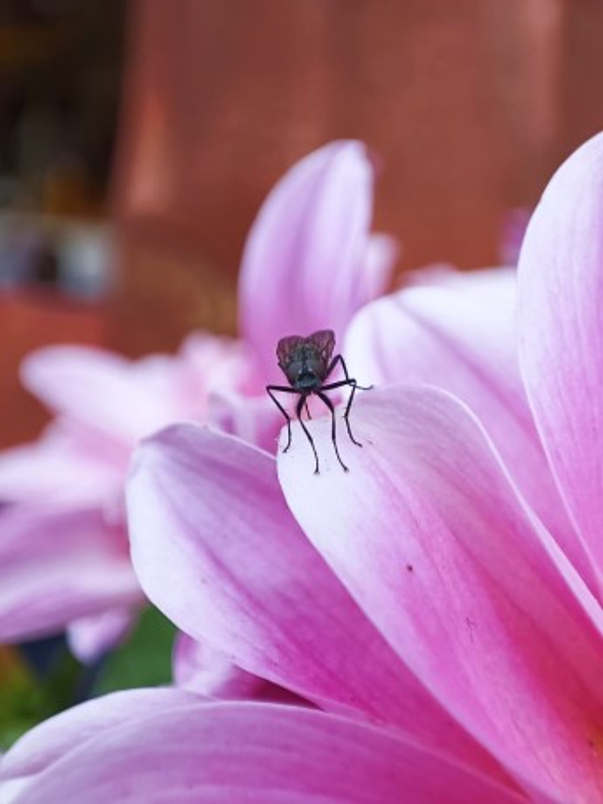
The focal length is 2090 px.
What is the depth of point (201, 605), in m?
0.133
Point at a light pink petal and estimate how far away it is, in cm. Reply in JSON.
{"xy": [264, 582], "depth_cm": 13.6}
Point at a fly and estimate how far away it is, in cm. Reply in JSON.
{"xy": [311, 380], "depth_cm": 14.4}
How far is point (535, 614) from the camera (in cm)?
13.7
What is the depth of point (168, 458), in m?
0.141
